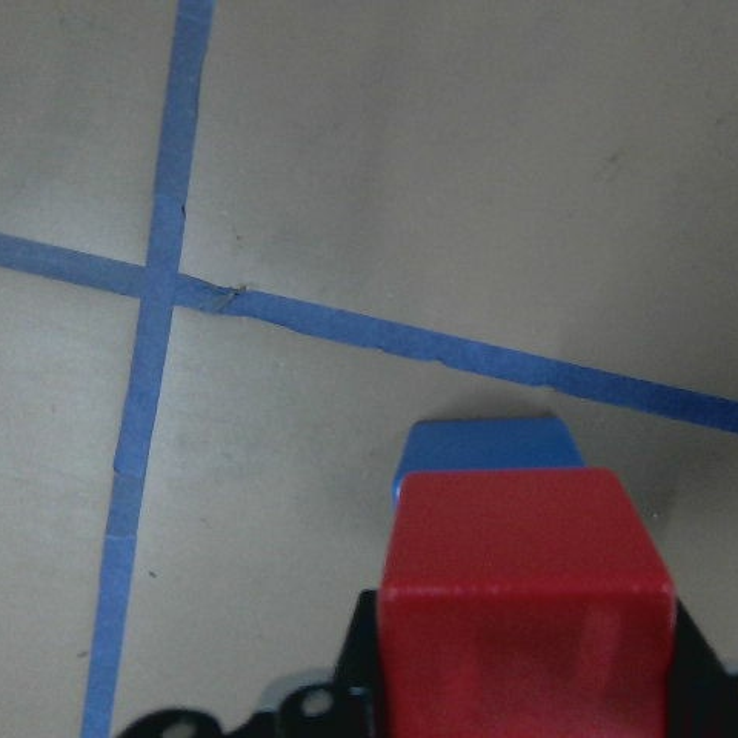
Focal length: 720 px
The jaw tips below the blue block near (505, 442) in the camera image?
yes
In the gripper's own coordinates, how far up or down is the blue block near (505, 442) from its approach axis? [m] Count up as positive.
0.032
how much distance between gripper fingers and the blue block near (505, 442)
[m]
0.057
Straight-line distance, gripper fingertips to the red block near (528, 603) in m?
0.042
